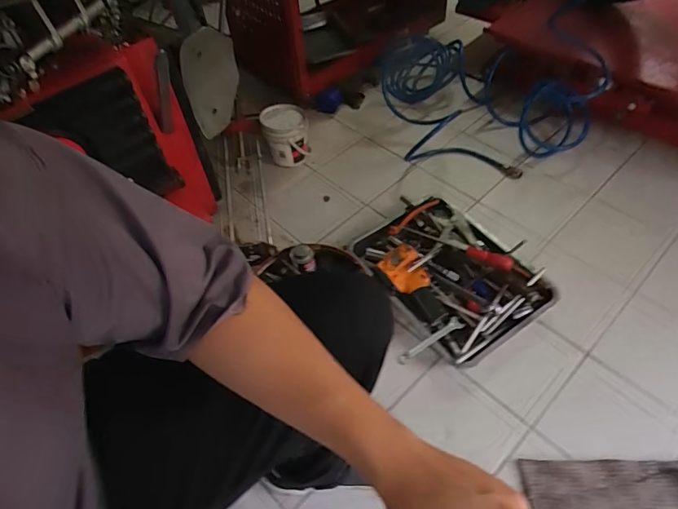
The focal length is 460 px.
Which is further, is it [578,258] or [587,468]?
[578,258]

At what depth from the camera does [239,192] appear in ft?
3.898

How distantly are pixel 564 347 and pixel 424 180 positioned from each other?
1.685 ft

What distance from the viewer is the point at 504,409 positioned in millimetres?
826

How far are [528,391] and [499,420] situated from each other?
7.8 cm

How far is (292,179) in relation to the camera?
4.015ft

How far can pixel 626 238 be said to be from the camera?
41.10 inches

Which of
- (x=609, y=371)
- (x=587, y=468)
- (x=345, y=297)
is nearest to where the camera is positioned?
(x=345, y=297)

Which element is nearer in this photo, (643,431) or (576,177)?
(643,431)

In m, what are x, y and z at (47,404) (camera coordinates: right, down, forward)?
(-0.160, 0.082, 0.250)

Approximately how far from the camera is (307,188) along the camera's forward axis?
118.5 cm

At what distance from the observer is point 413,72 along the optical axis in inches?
56.35

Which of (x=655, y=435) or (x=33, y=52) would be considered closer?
(x=33, y=52)

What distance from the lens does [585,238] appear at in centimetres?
105.5

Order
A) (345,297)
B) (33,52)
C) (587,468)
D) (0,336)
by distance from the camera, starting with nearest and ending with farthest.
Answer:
(0,336), (345,297), (33,52), (587,468)

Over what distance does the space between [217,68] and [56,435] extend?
862 mm

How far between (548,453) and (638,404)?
193mm

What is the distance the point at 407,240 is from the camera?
1008 mm

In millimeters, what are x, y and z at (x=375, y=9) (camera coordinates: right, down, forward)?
(129, -873, 1629)

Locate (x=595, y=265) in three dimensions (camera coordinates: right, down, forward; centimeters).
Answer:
(56.4, 2.4, 100.5)

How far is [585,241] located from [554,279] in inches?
5.94

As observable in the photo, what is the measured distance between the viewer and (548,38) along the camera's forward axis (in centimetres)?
122.9

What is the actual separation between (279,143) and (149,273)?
0.896 metres
